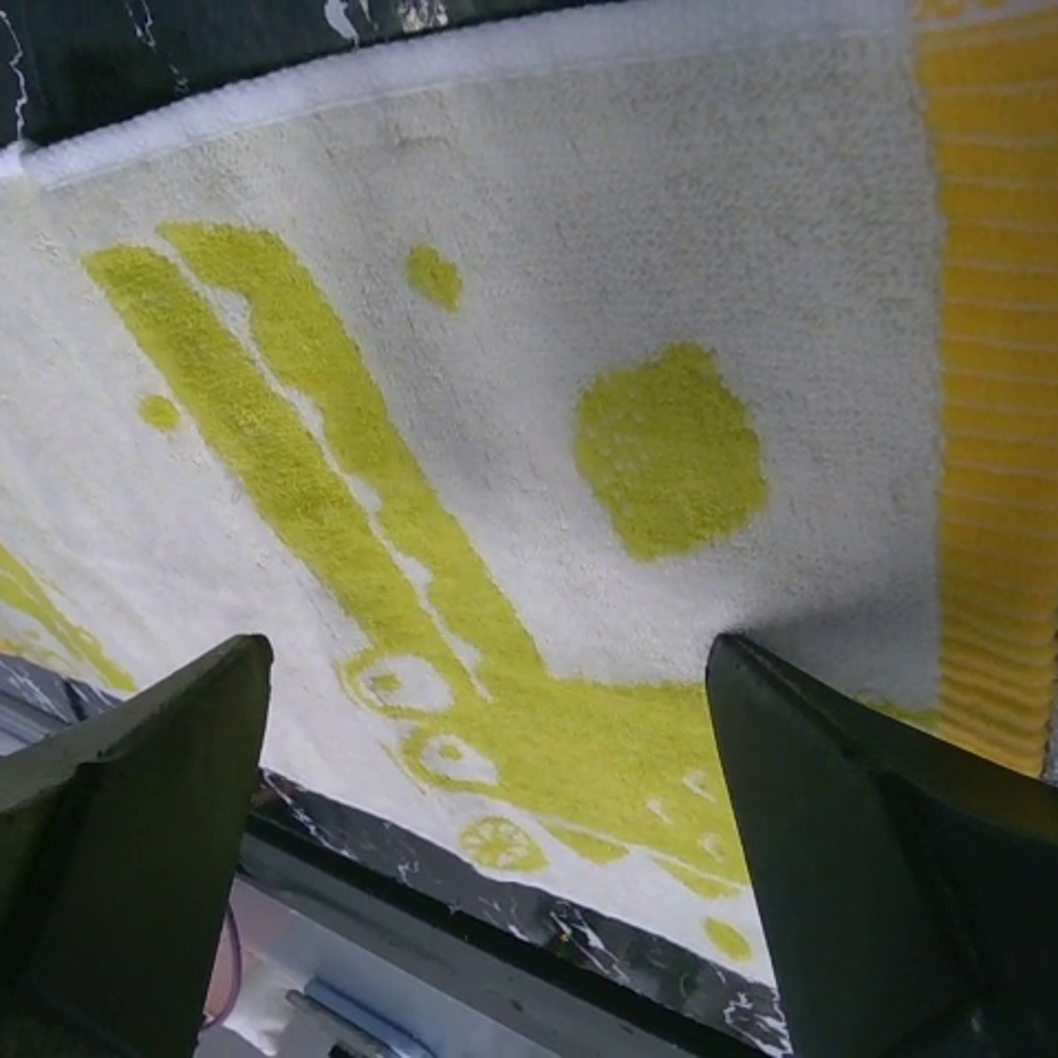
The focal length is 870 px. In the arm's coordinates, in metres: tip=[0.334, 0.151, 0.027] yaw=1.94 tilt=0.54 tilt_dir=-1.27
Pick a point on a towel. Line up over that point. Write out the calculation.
Towel: pixel (558, 287)
Where the gripper would land: (536, 582)
Offset right in the picture ≈ 0.003 m
Offset up in the picture ≈ 0.062 m
Picture right, in the arm's axes = (cos(yaw), sin(yaw)) = (cos(1.94), sin(1.94)) = (-0.361, 0.933)
Picture up, in the arm's axes = (-sin(yaw), cos(yaw)) = (-0.933, -0.361)
Move = offset right × picture right + offset up × picture up = 0.003 × (-0.361, 0.933) + 0.062 × (-0.933, -0.361) = (-0.059, -0.020) m
New position = tip + move = (0.334, 0.151) + (-0.059, -0.020) = (0.275, 0.131) m
Length of the move = √((-0.059)² + (-0.020)²) = 0.062 m
Lined up before the move (within 0.02 m)? 0.062 ≥ 0.02, so no
